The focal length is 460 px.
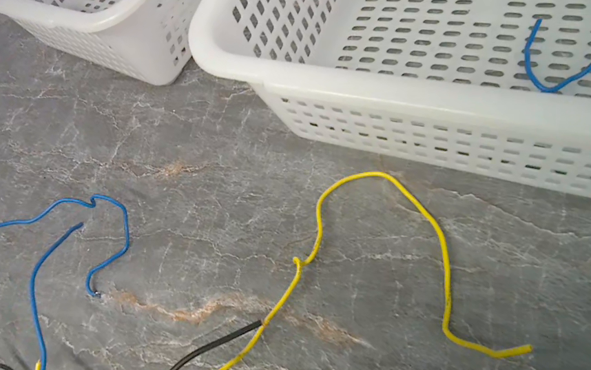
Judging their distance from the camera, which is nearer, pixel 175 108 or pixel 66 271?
pixel 66 271

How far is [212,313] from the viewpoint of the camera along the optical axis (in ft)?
0.94

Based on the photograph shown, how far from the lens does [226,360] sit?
27.1 centimetres

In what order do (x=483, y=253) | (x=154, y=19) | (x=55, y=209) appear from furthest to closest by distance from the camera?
(x=55, y=209)
(x=154, y=19)
(x=483, y=253)

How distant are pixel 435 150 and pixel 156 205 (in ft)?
0.62

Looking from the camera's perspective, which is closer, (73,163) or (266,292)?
(266,292)

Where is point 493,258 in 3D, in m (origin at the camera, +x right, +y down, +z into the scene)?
(0.102, 0.038, 0.278)

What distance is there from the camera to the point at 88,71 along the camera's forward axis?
43.6 cm

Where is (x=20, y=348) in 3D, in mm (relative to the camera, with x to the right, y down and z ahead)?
(-199, 112, 296)

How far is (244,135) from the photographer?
35.5cm

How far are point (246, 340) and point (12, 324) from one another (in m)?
0.18

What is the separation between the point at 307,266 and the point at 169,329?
0.10 meters

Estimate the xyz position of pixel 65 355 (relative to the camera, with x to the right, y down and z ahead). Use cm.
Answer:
(-15.8, 11.0, 28.8)

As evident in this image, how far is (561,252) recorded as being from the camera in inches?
10.80

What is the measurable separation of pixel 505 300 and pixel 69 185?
0.32 m

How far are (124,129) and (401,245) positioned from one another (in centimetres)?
24.1

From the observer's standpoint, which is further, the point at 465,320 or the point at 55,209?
the point at 55,209

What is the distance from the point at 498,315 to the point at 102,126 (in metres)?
0.32

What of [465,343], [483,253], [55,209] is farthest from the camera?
[55,209]

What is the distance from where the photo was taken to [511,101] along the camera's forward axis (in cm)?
19.9

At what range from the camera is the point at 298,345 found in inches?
10.58

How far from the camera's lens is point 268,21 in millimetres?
312

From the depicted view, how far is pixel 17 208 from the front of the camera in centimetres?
36.4
